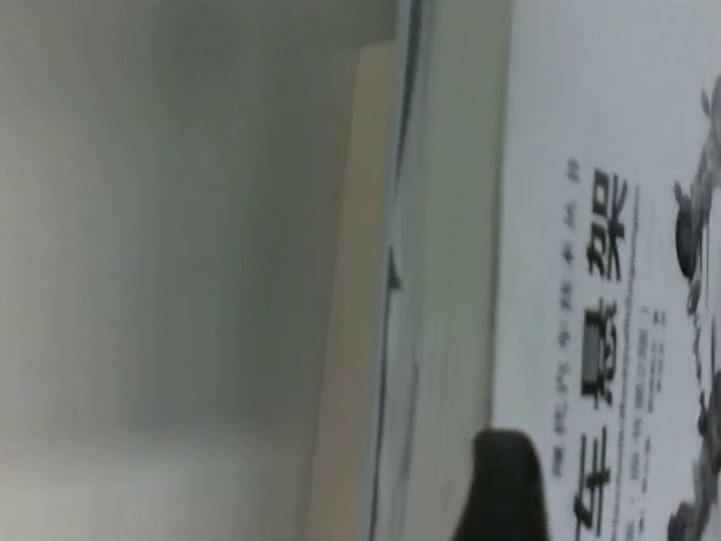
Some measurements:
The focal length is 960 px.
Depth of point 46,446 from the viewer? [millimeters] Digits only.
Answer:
208
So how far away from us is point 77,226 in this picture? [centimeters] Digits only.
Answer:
21
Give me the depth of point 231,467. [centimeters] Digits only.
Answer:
25
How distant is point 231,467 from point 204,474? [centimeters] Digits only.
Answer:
1
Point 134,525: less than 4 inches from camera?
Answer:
Nope.
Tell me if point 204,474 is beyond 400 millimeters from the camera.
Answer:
Nope.
